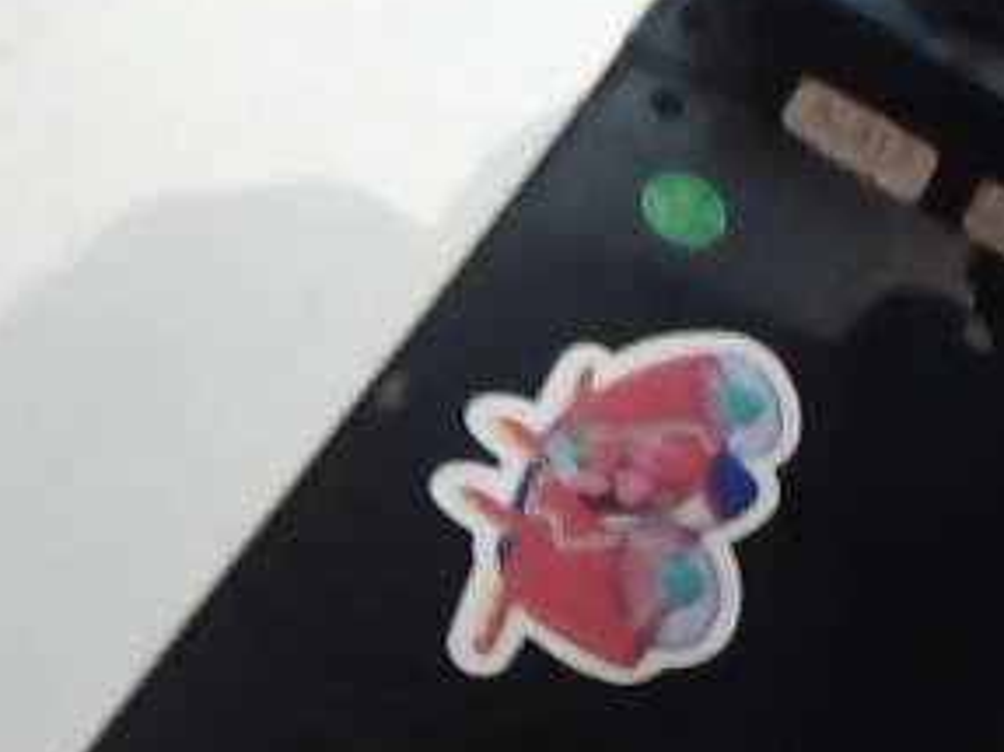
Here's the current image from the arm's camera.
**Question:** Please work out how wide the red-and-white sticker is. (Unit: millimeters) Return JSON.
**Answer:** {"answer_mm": 35}

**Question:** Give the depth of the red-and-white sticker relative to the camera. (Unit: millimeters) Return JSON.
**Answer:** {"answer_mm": 161}

